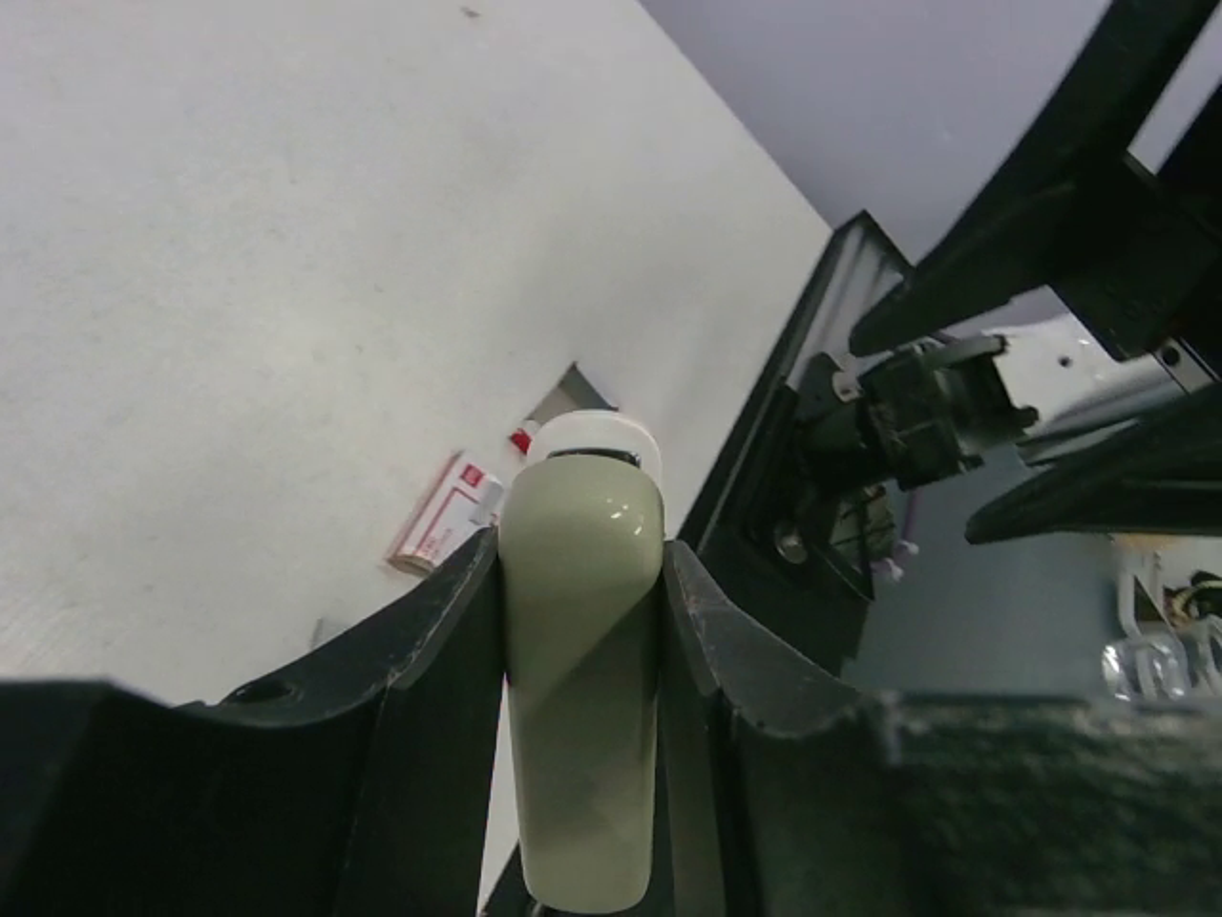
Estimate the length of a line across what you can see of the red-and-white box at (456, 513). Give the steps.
Actual span ≈ 6.2 cm
Edges: (415, 572), (487, 471)
Apparent span = √((487 − 415)² + (572 − 471)²) = 124 px
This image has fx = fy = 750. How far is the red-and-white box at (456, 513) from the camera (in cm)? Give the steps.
Distance = focal length × actual span ÷ apparent span = 750 × 6.2 ÷ 124 = 37.5 cm
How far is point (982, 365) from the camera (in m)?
0.43
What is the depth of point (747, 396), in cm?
54.4
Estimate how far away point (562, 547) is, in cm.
12.3
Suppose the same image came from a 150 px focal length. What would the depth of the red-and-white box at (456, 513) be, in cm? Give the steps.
Distance = focal length × actual span ÷ apparent span = 150 × 6.2 ÷ 124 = 7.5 cm
